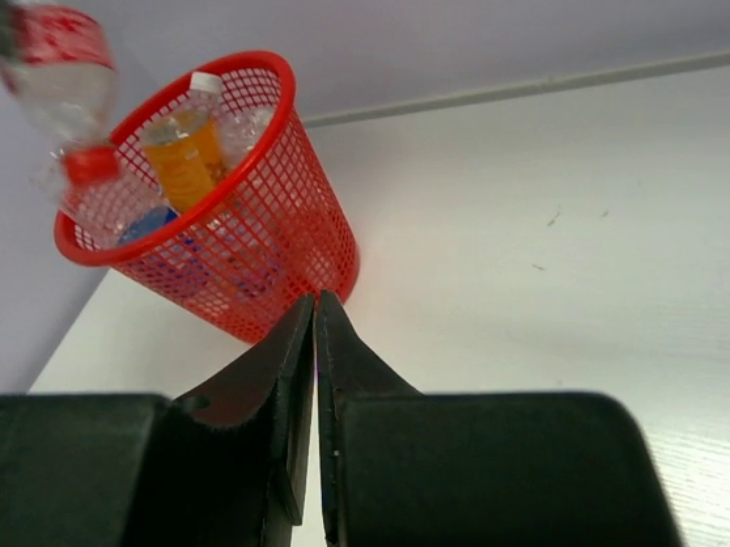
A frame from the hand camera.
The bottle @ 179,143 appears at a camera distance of 16.5in.
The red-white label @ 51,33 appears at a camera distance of 10.1in.
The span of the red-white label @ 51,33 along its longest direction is 1.7in.
